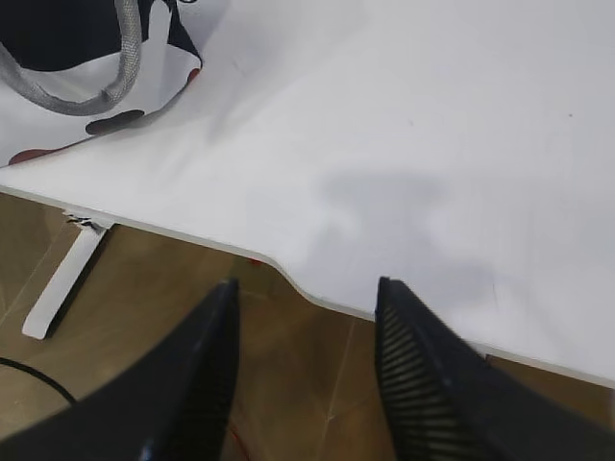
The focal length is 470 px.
Operator: Could you figure out which of the spot at pixel [327, 371] and the spot at pixel [234, 15] is farther away?
Robot: the spot at pixel [327, 371]
Operator: So how far away from us is the spot at pixel [123, 76] in this picture? Round it. Say it as you would aloud.
Robot: thirty-eight centimetres
Operator: what's the real distance the spot at pixel [123, 76] to the spot at pixel [382, 55]
Round it. Say it as you would aloud.
Robot: twenty-seven centimetres
Operator: Could you figure out which of the spot at pixel [382, 55] and the spot at pixel [69, 108] is farther away?
Robot: the spot at pixel [382, 55]
Operator: Camera distance of the spot at pixel [334, 91]? Round it. Say it as you would aloud.
Robot: forty-eight centimetres
Operator: Estimate the camera's range to the spot at pixel [11, 214]. Round it. Say it as you would aloud.
Robot: one hundred twenty-nine centimetres
Operator: How far is it from the spot at pixel [234, 15] over to the spot at pixel [327, 371]? Round it. Say it as you would aloud.
Robot: seventy-nine centimetres
Operator: Straight-line distance, the spot at pixel [334, 91] to the spot at pixel [69, 108]? Round it. Say it as you would aloud.
Robot: twenty-five centimetres
